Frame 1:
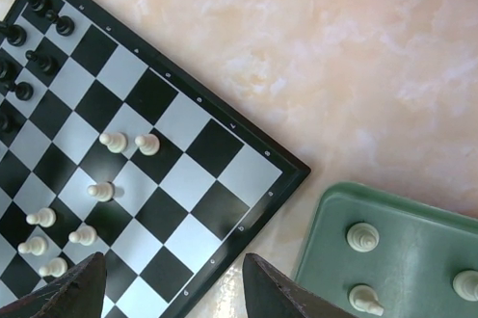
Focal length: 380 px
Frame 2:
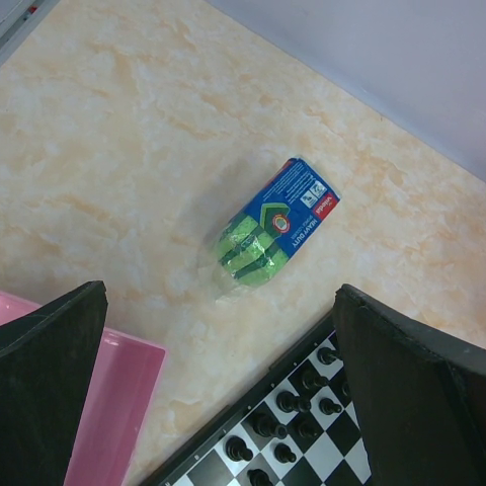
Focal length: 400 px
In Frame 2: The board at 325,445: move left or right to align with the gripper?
Left.
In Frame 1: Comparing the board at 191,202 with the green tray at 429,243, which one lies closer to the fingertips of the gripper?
The board.
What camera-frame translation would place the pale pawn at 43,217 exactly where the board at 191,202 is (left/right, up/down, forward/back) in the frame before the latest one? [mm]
Right by 118 millimetres, up by 11 millimetres and back by 26 millimetres.
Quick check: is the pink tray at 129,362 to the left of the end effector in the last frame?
Yes.
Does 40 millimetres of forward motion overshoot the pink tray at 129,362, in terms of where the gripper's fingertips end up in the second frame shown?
No.
